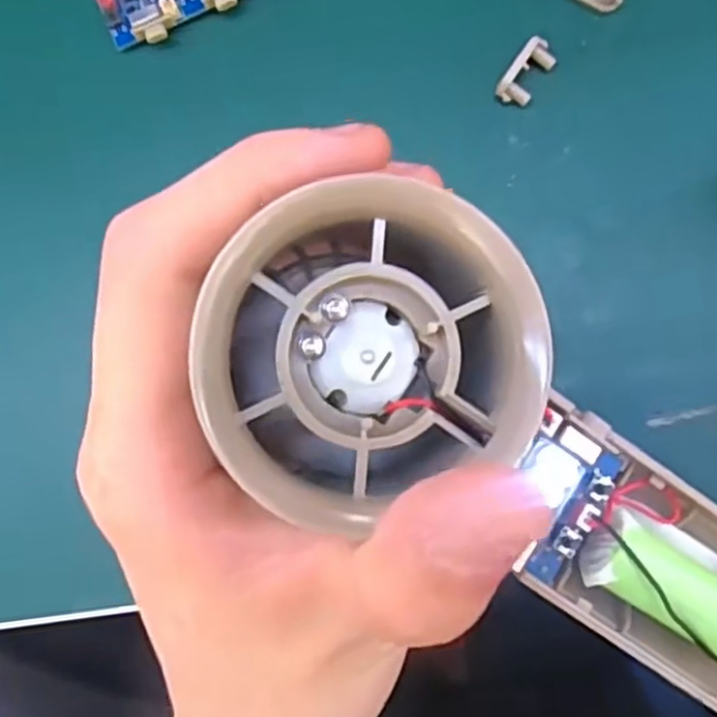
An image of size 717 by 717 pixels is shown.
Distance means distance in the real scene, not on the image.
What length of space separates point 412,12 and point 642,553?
0.160 meters

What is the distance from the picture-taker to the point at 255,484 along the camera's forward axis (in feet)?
0.382

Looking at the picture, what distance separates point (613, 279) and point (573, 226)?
1.8 centimetres

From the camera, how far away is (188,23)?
8.43 inches

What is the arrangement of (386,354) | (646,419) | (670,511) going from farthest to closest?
(646,419)
(670,511)
(386,354)

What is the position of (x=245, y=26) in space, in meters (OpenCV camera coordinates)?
(-0.034, -0.098, 0.217)

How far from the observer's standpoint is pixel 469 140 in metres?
0.206

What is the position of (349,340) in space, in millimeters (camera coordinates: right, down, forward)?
(-2, -3, 129)

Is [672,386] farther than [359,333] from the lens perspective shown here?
Yes

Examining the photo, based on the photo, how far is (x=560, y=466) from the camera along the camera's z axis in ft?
0.450

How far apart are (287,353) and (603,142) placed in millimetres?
126

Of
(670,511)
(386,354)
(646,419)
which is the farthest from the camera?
(646,419)

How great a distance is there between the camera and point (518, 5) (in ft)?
0.678

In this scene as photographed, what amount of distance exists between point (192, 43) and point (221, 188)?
121 millimetres

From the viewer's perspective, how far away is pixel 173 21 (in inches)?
8.31

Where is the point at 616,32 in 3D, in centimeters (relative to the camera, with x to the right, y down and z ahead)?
(7.2, -9.1, 20.2)

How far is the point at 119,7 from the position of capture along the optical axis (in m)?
0.212

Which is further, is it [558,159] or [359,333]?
[558,159]

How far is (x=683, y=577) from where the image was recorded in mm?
146

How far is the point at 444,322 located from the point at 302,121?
11.6cm

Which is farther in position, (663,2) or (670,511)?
(663,2)

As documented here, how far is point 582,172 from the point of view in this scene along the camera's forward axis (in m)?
0.202
